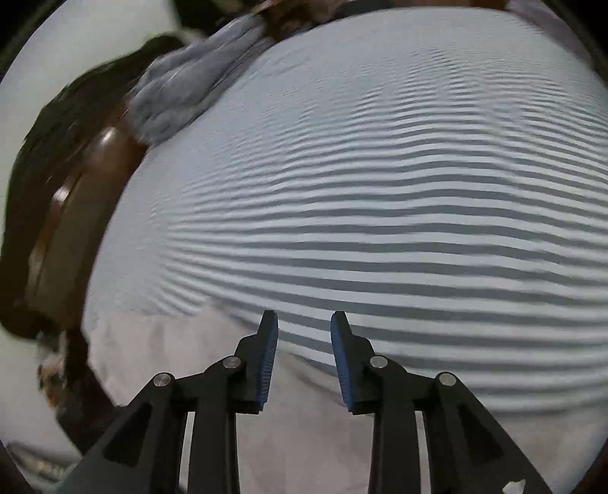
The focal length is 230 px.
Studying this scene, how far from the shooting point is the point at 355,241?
0.193m

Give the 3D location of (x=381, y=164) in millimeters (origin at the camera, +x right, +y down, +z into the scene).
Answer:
(78, -92, 211)

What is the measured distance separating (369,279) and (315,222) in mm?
79

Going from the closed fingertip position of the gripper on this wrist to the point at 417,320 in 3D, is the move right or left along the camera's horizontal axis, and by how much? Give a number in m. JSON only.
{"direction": "right", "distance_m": 0.078}

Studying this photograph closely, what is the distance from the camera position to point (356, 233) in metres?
0.196

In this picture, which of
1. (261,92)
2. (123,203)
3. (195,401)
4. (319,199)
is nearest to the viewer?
(195,401)

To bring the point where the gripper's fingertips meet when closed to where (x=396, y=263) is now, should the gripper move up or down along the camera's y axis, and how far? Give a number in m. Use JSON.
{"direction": "up", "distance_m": 0.033}

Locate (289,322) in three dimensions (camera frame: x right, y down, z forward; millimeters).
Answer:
(-11, 54, 194)

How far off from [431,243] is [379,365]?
121 millimetres

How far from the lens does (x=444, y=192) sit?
0.167 meters

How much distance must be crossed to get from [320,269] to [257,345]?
0.116 m

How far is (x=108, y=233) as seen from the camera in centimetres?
79.9

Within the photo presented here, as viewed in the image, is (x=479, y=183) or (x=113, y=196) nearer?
(x=479, y=183)

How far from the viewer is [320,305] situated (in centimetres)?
18.6

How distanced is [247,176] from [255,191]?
0.045m

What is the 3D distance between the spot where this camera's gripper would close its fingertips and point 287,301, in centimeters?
7.5

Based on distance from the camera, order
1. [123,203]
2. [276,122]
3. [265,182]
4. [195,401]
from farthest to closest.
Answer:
[123,203], [276,122], [265,182], [195,401]

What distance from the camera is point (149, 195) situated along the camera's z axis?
0.581 m

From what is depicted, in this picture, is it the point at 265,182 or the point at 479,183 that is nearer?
the point at 479,183

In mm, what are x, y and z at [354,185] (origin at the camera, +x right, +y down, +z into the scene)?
(50, -71, 216)

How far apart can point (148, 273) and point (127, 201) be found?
0.651m

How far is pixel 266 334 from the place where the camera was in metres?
0.100

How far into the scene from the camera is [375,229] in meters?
0.188

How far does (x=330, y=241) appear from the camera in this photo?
205 mm

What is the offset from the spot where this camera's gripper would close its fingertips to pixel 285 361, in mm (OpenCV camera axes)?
(-15, 47, 49)

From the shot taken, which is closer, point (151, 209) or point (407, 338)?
point (407, 338)

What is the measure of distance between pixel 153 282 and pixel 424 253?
0.401 m
